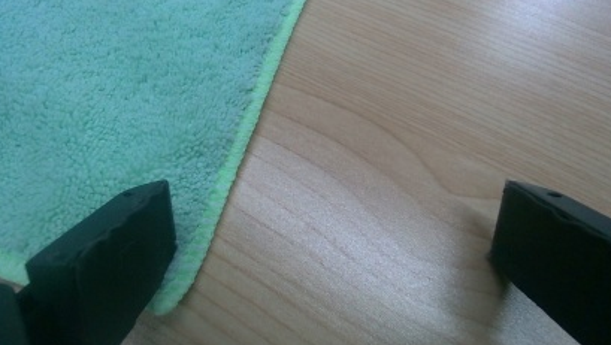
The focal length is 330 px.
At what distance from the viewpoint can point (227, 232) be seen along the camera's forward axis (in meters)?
0.10

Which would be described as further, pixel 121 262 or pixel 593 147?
pixel 593 147

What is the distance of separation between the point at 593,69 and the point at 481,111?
2.04 inches

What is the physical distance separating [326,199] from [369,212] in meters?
0.01

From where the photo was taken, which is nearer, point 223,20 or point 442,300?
point 442,300

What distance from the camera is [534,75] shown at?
12.6 cm

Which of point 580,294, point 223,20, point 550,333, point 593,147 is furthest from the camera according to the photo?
point 223,20

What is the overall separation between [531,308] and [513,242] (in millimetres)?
29

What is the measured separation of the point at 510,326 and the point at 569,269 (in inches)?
1.34

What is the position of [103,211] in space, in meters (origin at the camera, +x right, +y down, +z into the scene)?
(-0.043, 0.008, 0.068)

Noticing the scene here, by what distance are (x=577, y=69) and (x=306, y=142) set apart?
0.364ft

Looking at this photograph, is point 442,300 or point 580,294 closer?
point 580,294

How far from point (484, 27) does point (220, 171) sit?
124mm

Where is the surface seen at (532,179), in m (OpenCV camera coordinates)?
(0.075, 0.003, 0.107)

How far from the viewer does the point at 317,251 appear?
0.10 m

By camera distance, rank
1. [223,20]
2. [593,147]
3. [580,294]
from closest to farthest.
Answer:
[580,294]
[593,147]
[223,20]

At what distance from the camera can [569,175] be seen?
4.25 inches

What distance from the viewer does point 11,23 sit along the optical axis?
136mm

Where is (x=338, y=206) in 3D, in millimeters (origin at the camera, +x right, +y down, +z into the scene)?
(10, 11, 103)

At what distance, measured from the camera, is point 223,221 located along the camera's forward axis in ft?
0.33

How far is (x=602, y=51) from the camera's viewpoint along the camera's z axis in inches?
5.14

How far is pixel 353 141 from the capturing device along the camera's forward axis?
113 millimetres

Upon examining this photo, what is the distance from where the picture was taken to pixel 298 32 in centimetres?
13.6
